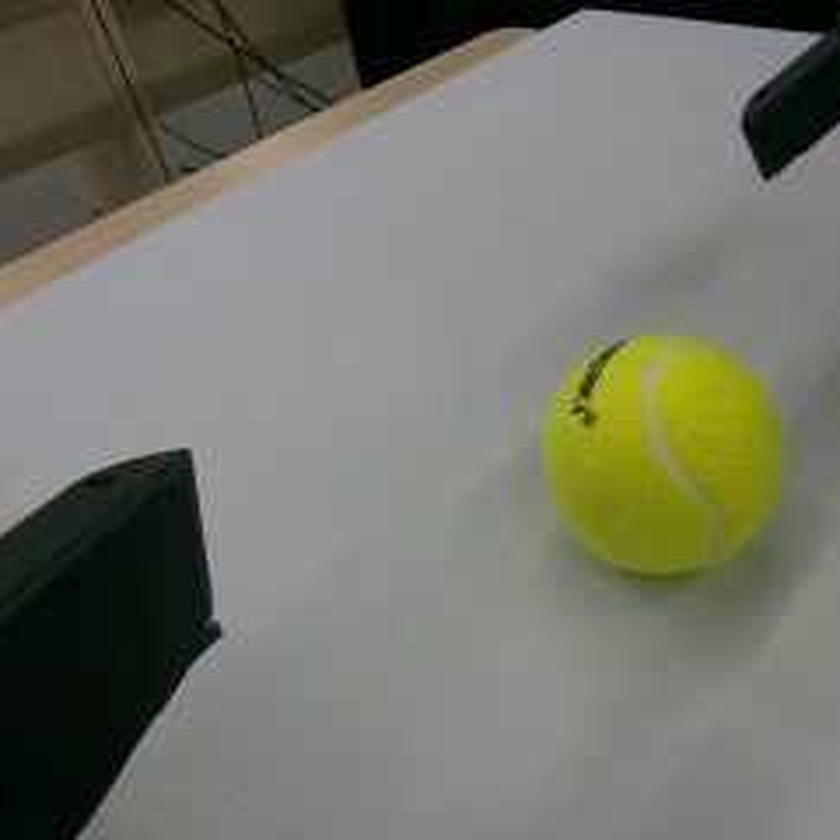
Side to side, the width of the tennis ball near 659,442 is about 2.5 inches.
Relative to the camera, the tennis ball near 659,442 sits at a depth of 7.4 inches.
